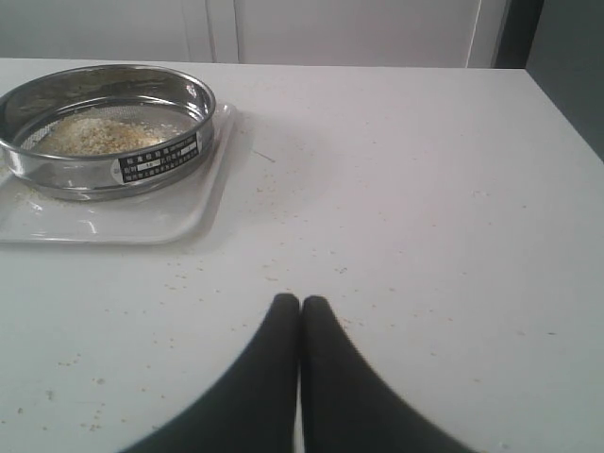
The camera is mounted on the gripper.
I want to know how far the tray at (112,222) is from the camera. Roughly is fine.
405 mm
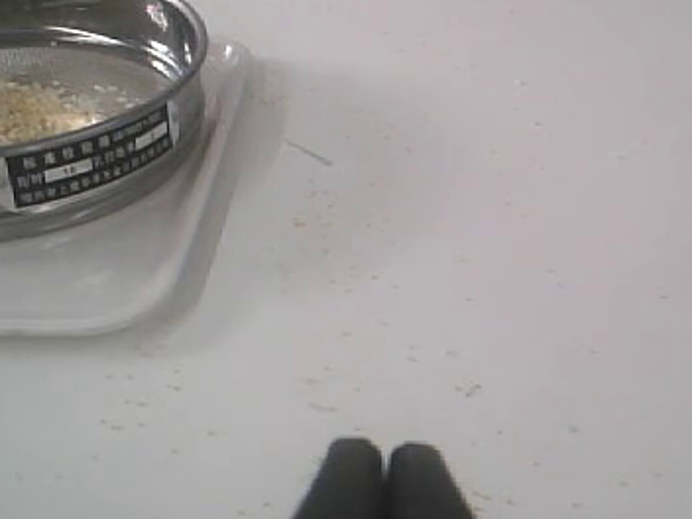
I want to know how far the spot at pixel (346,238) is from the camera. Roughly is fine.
433 mm
